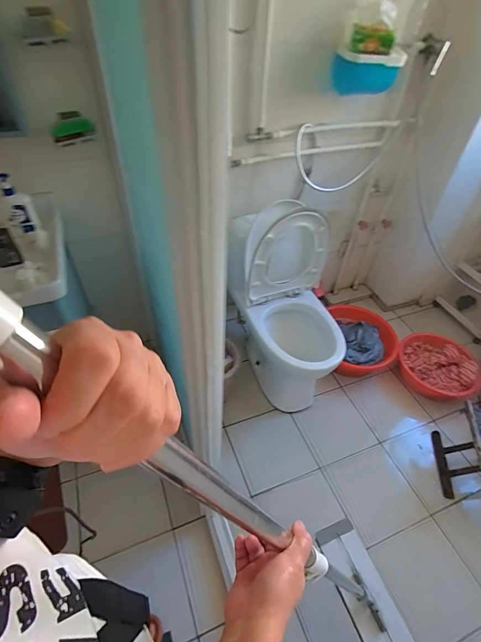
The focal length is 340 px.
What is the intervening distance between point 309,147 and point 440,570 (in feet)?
5.29

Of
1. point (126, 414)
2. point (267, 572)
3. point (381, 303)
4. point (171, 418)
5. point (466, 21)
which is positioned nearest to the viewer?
point (126, 414)

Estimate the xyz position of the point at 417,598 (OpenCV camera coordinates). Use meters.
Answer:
(0.586, 0.919, 1.138)

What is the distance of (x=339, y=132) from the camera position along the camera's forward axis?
4.481 ft

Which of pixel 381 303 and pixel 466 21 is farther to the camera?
pixel 381 303

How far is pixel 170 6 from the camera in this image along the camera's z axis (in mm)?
260

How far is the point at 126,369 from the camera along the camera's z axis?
15.5 centimetres

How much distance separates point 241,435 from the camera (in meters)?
1.54

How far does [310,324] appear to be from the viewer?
5.445 feet

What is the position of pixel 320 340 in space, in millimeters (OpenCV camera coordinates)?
(399, 98, 1713)

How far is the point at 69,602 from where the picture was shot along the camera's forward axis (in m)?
0.25

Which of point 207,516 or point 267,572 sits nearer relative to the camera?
point 267,572

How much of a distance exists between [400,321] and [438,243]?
19.77 inches

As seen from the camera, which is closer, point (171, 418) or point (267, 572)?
point (171, 418)

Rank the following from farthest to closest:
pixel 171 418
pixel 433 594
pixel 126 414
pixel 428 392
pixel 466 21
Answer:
pixel 428 392 > pixel 466 21 > pixel 433 594 > pixel 171 418 > pixel 126 414

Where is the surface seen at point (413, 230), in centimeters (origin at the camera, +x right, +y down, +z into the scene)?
(91.7, -48.0, 182.1)

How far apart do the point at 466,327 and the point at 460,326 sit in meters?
0.03

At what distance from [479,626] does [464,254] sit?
1.59m

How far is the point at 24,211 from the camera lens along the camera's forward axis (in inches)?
41.53

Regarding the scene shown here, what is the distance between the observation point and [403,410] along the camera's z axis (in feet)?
7.68

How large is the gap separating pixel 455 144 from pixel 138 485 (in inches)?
69.64

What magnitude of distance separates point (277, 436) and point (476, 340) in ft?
4.20

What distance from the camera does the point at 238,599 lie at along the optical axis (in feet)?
1.13
